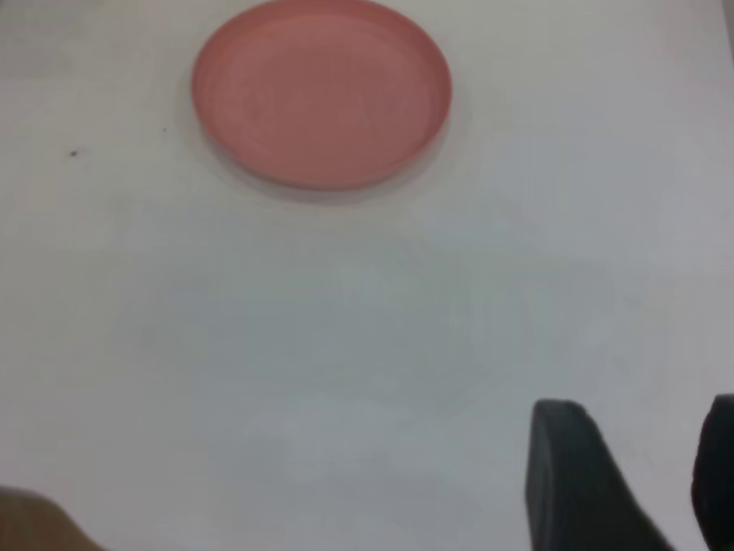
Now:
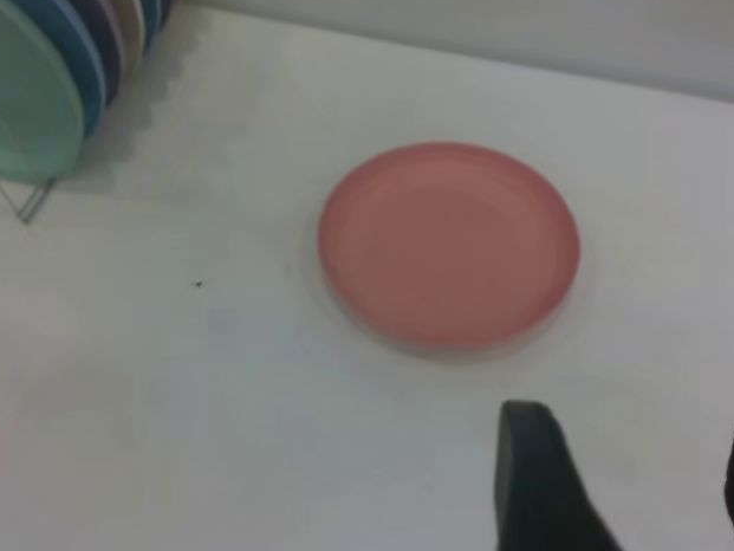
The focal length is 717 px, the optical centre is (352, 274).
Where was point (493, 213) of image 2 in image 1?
[368, 64]
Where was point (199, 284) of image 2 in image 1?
[73, 153]
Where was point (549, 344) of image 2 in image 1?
[429, 179]
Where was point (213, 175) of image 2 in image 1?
[76, 46]
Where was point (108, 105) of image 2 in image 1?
out of view
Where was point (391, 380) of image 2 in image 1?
[281, 224]
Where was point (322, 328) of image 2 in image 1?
[207, 183]
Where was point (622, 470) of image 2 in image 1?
[501, 279]
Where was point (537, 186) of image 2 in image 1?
[408, 35]
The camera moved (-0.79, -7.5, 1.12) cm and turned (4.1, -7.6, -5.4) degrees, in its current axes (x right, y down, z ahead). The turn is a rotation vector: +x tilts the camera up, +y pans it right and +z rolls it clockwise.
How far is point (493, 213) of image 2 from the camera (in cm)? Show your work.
Match in image 1: (368, 64)
Lens distortion: small
Corrected for the turn = (368, 64) rotated by (-4.1, 7.6, 5.4) degrees = (480, 123)
Parallax in y = 123 − 213 = -90 px
Pixels from centre = 123 − 274 = -151 px
Depth = (focal length × move down − pixels from centre × move ahead) / parallax = (717 × (-7.5) − (-151) × 1.12) / (-90) = (-5377.5 − (-169.12)) / (-90) = -5208.38 / (-90) = 57.9 cm
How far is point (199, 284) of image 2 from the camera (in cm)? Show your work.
Match in image 1: (73, 153)
Lens distortion: small
Corrected for the turn = (73, 153) rotated by (-4.1, 7.6, 5.4) degrees = (189, 189)
Parallax in y = 189 − 284 = -95 px
Pixels from centre = 189 − 274 = -85 px
Depth = (focal length × move down − pixels from centre × move ahead) / parallax = (717 × (-7.5) − (-85) × 1.12) / (-95) = (-5377.5 − (-95.2)) / (-95) = -5282.3 / (-95) = 55.6 cm
